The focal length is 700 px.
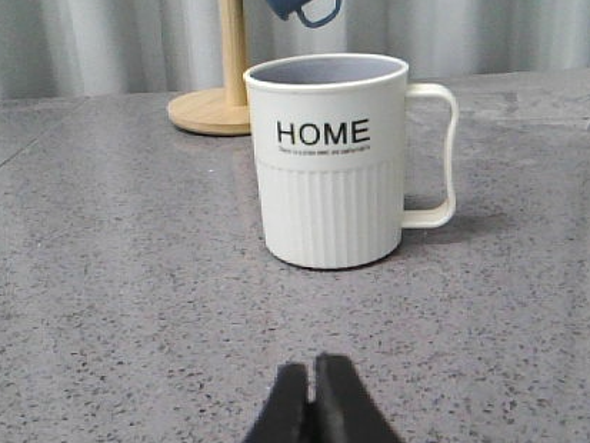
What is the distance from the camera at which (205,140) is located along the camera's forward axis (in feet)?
1.934

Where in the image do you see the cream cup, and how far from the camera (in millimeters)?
(330, 159), 337 millimeters

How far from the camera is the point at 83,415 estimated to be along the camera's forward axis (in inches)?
10.47

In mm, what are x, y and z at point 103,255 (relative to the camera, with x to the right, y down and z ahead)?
(-106, 19, 394)

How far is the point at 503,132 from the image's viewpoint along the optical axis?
1.875ft

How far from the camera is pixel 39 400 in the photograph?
0.905 feet

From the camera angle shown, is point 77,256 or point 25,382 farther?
point 77,256

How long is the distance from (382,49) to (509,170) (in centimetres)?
34.4

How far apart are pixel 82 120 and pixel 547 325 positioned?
501 mm

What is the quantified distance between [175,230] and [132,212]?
0.155 feet

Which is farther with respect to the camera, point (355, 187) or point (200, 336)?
point (355, 187)

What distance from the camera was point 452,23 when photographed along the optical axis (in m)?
0.772

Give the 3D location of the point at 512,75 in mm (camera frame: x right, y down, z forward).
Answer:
(233, -157, 755)

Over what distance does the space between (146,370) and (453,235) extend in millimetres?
191

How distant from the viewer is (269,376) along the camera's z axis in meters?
0.281

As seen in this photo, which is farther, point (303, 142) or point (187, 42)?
point (187, 42)

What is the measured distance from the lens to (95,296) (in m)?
0.351

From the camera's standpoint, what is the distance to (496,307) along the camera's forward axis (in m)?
0.320
